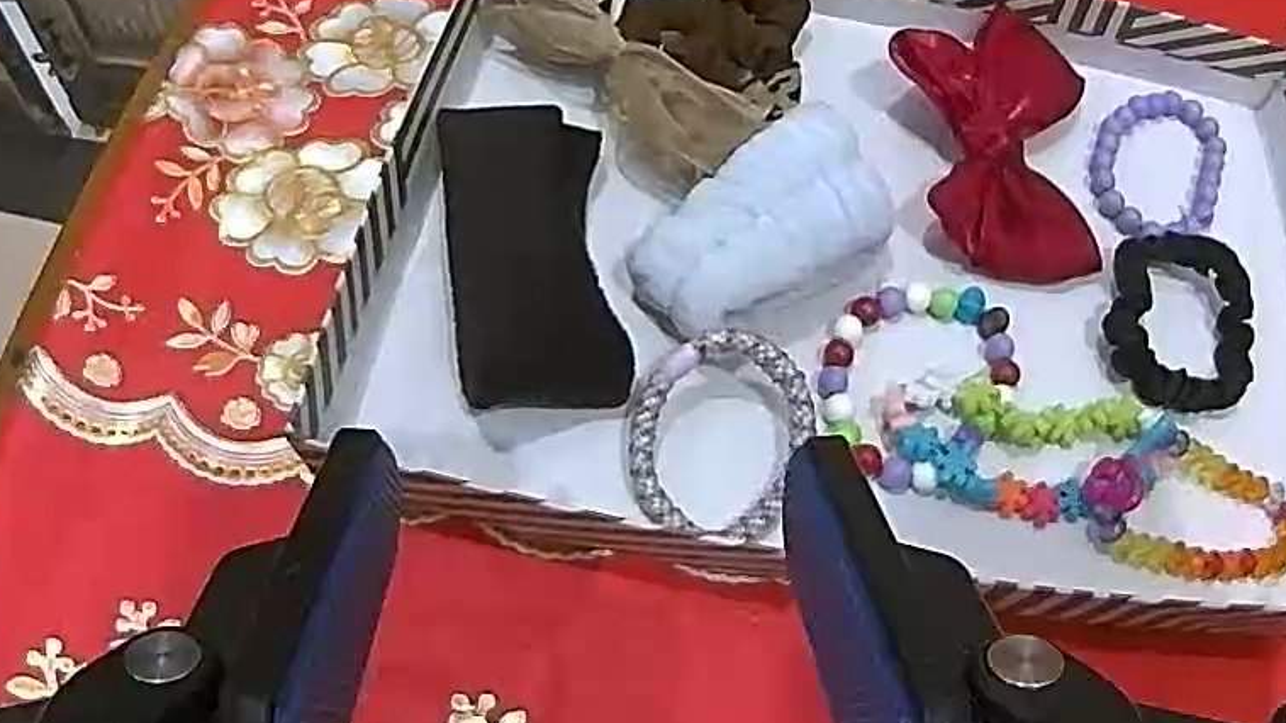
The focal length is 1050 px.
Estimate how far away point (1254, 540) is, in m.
0.274
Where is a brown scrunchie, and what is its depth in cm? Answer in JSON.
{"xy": [720, 24], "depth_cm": 36.9}
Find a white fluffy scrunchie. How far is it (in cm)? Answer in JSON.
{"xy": [762, 219], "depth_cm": 30.4}
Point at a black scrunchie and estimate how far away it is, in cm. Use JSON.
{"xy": [1181, 325], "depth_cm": 32.0}
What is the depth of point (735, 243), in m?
0.301
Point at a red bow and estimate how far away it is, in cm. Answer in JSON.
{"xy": [1000, 160], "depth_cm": 33.8}
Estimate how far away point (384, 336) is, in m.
0.322
